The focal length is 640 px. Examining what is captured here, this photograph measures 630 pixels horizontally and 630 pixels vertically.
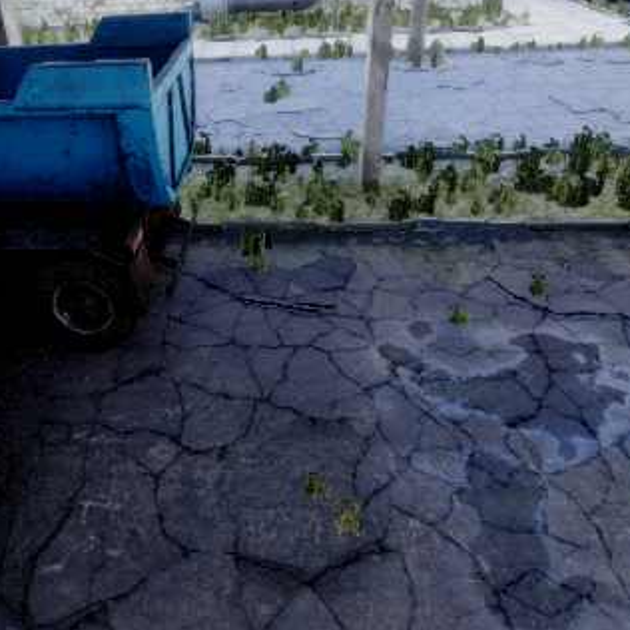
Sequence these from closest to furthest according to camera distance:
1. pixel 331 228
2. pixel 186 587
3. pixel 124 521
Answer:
pixel 186 587, pixel 124 521, pixel 331 228

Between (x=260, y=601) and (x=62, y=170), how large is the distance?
446 centimetres

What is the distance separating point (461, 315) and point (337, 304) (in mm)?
1488

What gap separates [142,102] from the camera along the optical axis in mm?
5622

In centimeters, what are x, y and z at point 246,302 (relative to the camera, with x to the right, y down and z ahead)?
(-94, -17, 832)

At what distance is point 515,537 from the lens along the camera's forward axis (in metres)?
5.52

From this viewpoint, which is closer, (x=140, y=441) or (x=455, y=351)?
(x=140, y=441)

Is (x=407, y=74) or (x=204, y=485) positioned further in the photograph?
(x=407, y=74)

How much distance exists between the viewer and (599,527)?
5662 millimetres

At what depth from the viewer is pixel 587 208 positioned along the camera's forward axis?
10860 millimetres

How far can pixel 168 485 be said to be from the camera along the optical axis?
571 centimetres

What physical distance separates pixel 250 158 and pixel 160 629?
371 inches

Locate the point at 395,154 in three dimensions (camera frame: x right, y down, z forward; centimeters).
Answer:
(148, -314, 1288)

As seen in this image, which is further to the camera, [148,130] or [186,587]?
[148,130]

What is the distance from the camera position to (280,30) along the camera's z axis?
2361cm

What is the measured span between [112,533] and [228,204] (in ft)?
21.2

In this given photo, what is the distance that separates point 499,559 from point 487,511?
467 millimetres

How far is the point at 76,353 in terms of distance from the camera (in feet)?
23.8

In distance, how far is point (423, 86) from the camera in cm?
1698

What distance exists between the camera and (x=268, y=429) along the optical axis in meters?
6.38

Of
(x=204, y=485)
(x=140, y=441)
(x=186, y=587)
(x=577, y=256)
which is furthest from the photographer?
(x=577, y=256)

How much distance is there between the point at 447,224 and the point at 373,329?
3019 mm

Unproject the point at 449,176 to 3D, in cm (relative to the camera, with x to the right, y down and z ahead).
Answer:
(230, -248, 1194)
